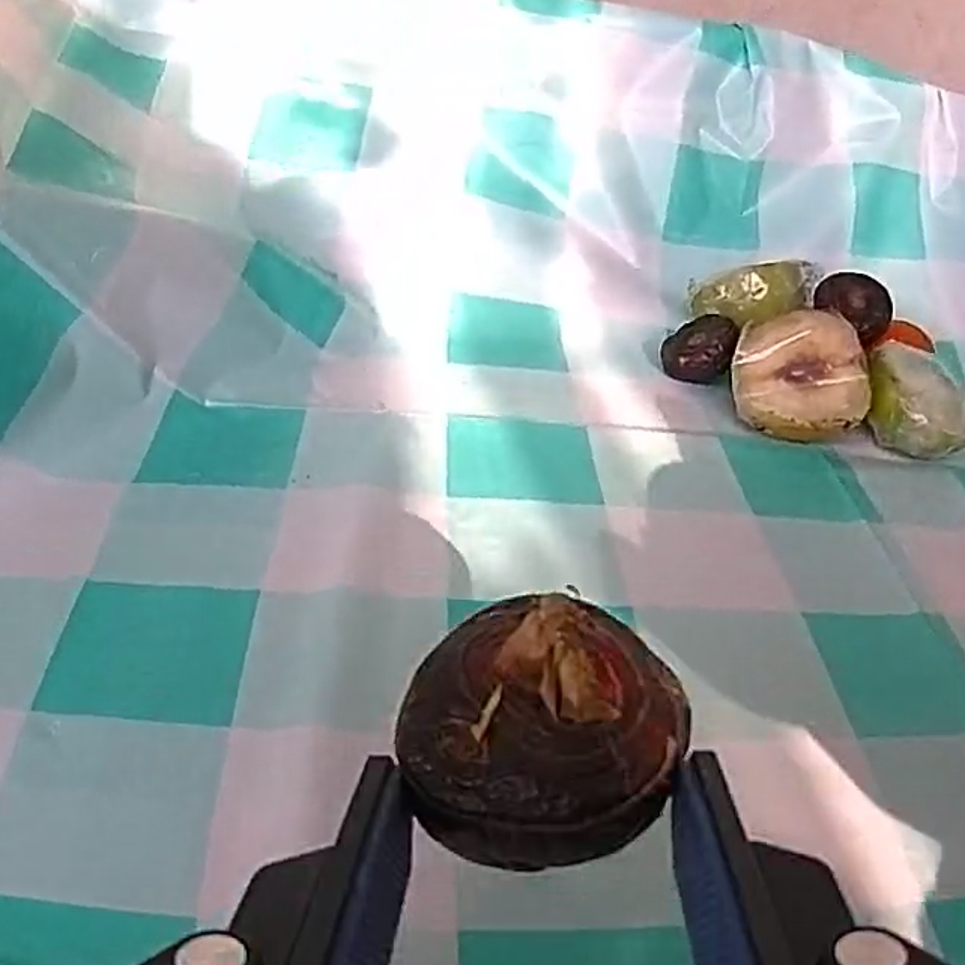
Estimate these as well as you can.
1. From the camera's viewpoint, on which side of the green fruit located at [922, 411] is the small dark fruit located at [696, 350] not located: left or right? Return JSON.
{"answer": "right"}
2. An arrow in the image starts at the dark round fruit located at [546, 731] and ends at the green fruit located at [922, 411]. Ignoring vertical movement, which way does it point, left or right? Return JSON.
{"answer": "right"}
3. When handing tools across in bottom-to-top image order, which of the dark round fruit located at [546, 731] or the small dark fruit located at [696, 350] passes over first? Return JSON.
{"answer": "the dark round fruit"}
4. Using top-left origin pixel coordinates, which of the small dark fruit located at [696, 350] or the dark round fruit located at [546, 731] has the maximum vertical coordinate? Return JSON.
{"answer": "the dark round fruit"}
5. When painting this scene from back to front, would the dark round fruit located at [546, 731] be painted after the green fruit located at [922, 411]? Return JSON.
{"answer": "yes"}
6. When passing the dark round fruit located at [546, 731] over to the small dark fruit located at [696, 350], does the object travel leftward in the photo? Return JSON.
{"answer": "no"}
